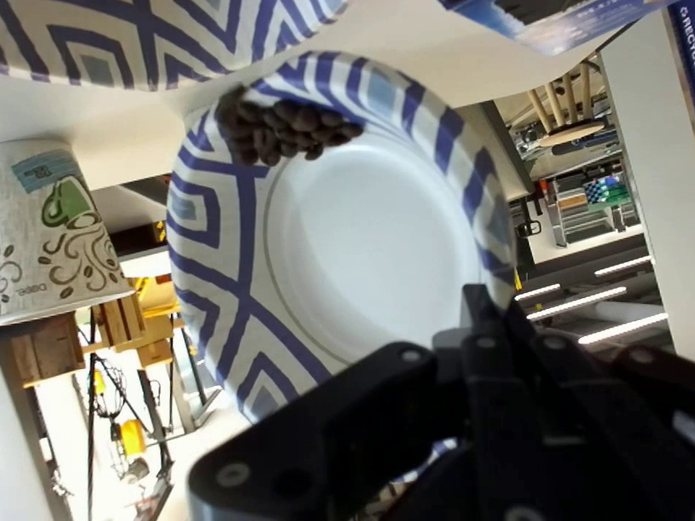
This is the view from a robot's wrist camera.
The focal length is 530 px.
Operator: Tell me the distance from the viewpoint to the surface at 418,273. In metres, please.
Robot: 0.19 metres, roughly.
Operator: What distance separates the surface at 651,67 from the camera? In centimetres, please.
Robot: That's 246 centimetres.
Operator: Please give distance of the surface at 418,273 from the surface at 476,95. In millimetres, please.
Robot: About 403 millimetres apart.
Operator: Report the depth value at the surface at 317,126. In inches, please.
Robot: Depth: 7 inches.
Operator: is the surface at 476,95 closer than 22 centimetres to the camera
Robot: no
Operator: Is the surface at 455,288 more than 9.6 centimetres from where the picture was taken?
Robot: yes
